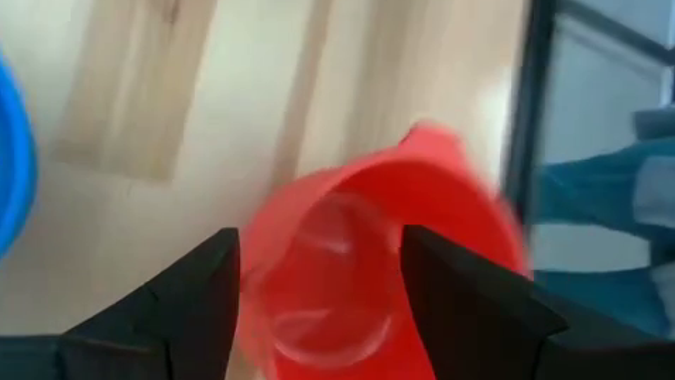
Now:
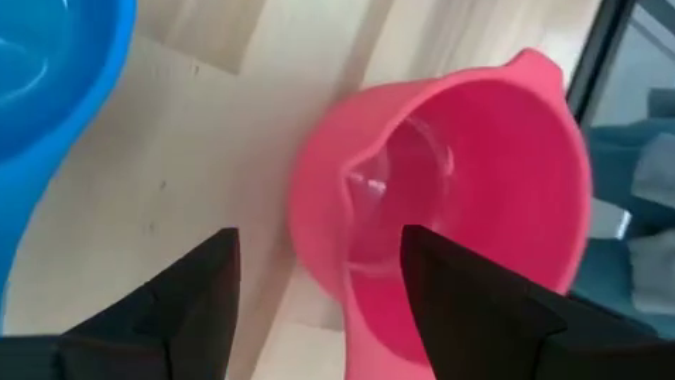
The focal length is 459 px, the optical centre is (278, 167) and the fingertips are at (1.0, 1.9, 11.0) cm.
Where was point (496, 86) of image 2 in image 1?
[398, 169]
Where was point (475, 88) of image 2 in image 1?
[382, 171]
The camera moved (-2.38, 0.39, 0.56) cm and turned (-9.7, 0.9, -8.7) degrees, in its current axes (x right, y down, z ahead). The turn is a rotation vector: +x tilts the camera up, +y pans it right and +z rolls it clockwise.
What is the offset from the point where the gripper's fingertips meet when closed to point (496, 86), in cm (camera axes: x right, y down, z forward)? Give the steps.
In image 1: (398, 169)
Lens distortion: small
Corrected for the turn = (398, 169) rotated by (9.7, -0.9, 8.7) degrees = (396, 109)
Parallax in x = 396 - 496 = -100 px
Pixels from centre = 396 - 278 = 118 px
Depth = (focal length * move right - pixels from centre * move ahead) / parallax = (459 * (-2.38) - 118 * 0.56) / (-100) = (-1092.42 - 66.08) / (-100) = -1158.5 / (-100) = 11.6 cm
Right of the camera = (x - centre x) * depth / focal length = (496 - 278) * 11.6 / 459 = 5.5 cm
Down from the camera = (y - centre y) * depth / focal length = (86 - 167) * 11.6 / 459 = -2.0 cm
From the fingertips = (right, down, depth) - fingertips = (5.5, -2.0, 11.6) - (1.0, 1.9, 11.0) = (4.5, -3.9, 0.6) cm
Between the fingers? no
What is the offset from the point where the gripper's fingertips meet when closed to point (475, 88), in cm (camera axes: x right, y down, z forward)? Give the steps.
In image 1: (382, 171)
Lens distortion: small
Corrected for the turn = (382, 171) rotated by (9.7, -0.9, 8.7) degrees = (380, 108)
Parallax in x = 380 - 475 = -95 px
Pixels from centre = 380 - 278 = 102 px
Depth = (focal length * move right - pixels from centre * move ahead) / parallax = (459 * (-2.38) - 102 * 0.56) / (-95) = (-1092.42 - 57.12) / (-95) = -1149.54 / (-95) = 12.1 cm
Right of the camera = (x - centre x) * depth / focal length = (475 - 278) * 12.1 / 459 = 5.2 cm
Down from the camera = (y - centre y) * depth / focal length = (88 - 167) * 12.1 / 459 = -2.1 cm
From the fingertips = (right, down, depth) - fingertips = (5.2, -2.1, 12.1) - (1.0, 1.9, 11.0) = (4.2, -4.0, 1.1) cm
Between the fingers? no
